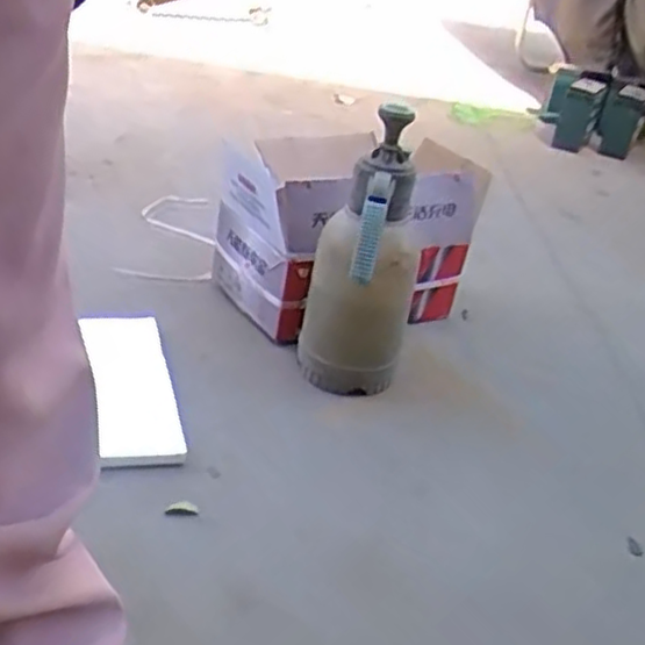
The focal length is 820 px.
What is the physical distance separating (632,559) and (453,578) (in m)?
0.199

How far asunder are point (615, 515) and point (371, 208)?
42.5 cm

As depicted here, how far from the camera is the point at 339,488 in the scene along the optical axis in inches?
34.35

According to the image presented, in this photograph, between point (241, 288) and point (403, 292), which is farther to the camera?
point (241, 288)

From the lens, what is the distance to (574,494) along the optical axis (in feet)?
3.000

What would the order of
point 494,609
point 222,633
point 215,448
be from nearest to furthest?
point 222,633 < point 494,609 < point 215,448

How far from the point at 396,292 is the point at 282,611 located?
41.7 centimetres

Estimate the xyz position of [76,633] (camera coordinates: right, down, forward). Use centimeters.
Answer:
(-9.2, 11.6, 30.1)

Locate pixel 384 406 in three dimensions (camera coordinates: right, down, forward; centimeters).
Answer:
(7.7, 10.5, 102.9)

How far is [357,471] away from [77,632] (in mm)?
611

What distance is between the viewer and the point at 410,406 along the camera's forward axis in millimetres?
1029

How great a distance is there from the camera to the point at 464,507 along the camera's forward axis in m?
0.846

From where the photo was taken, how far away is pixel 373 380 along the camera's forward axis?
39.64 inches

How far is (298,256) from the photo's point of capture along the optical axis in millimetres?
1061

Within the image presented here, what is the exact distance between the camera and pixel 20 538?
0.836 ft

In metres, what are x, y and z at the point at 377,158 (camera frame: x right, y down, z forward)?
(0.063, -0.191, 0.968)

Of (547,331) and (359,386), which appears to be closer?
(359,386)

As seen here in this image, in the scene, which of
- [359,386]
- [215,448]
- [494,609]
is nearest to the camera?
[494,609]

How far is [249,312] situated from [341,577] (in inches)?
18.70

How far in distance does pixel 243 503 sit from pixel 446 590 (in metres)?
0.219

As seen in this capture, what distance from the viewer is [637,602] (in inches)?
30.28

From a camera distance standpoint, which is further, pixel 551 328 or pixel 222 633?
pixel 551 328

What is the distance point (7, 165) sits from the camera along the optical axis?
0.697 ft
